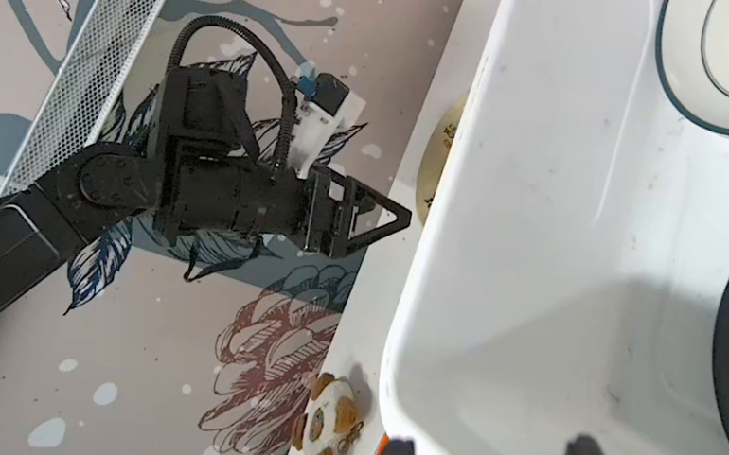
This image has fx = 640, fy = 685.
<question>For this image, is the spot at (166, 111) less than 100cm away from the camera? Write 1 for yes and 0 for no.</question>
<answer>1</answer>
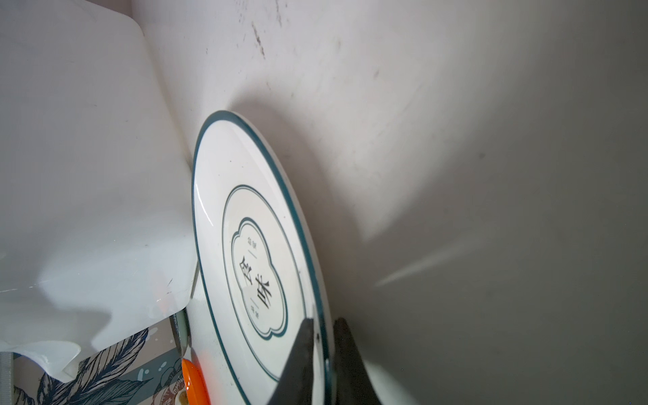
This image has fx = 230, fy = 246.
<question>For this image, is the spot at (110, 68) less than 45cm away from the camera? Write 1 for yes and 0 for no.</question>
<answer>1</answer>
